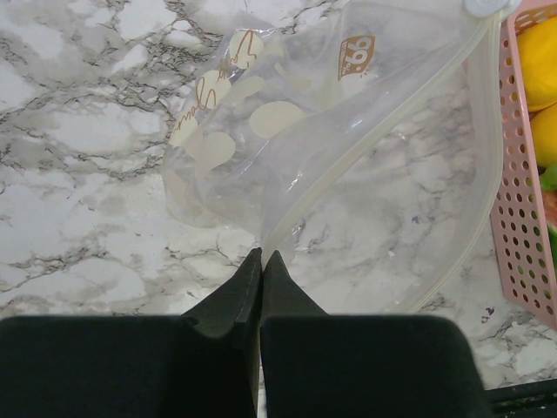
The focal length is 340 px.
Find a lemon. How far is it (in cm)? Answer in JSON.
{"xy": [538, 41], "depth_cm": 29.3}
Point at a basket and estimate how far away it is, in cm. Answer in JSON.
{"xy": [519, 224], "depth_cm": 31.9}
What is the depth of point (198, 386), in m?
0.044
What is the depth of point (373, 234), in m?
0.367
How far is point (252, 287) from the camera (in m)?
0.098
